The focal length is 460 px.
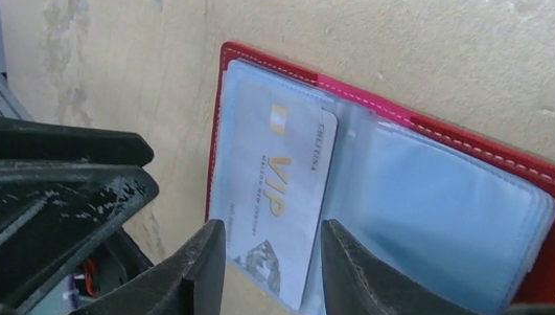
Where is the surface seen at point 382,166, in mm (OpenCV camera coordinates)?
(33, 3, 144)

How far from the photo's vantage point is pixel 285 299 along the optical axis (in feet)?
0.64

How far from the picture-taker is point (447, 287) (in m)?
0.13

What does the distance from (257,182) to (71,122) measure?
0.26 metres

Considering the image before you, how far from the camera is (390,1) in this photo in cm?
14.3

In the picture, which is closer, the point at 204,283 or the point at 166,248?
the point at 204,283

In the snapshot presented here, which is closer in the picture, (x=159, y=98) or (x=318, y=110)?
(x=318, y=110)

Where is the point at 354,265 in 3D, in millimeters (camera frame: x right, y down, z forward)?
(17, 24, 99)

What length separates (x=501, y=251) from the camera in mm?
118

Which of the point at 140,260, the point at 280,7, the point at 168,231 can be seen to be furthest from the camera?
the point at 140,260

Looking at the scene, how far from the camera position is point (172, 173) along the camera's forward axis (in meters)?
0.27

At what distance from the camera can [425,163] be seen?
132mm

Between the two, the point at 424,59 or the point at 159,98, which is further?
the point at 159,98

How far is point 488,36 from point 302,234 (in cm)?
9.6

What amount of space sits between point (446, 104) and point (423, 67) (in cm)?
1.3

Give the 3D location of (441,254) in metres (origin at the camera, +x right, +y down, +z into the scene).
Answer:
(0.049, 0.029, 0.133)

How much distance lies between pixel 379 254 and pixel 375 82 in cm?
5.8

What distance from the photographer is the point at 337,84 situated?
0.16 meters

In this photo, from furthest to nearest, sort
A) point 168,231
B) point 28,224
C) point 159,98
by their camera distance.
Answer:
point 168,231 → point 159,98 → point 28,224

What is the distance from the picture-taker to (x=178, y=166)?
0.861ft

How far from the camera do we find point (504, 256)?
4.60 inches

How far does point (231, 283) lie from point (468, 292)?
0.14m

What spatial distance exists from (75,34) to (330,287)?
1.007 ft
